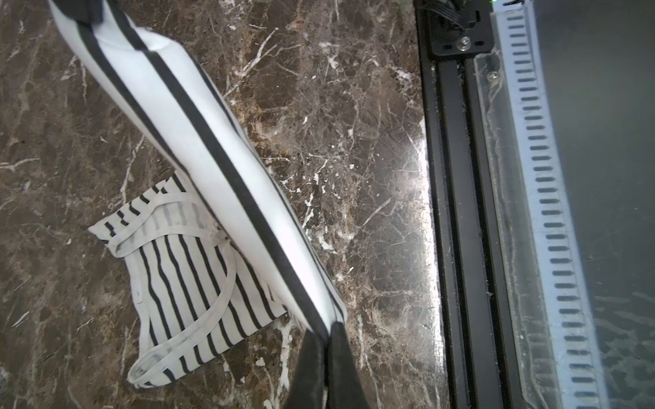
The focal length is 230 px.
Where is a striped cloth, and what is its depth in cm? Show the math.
Pixel: (199, 313)
Opposite edges: (119, 209), (214, 356)
Span in the image = sqrt((214 - 119)^2 + (356 - 209)^2) = 175 px
True span: about 21.1 cm
Depth = focal length * true span / span in the image = 230 * 21.1 / 175 = 27.7 cm
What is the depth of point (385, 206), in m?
0.259
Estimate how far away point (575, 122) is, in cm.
24.4
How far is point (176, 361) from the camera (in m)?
0.254
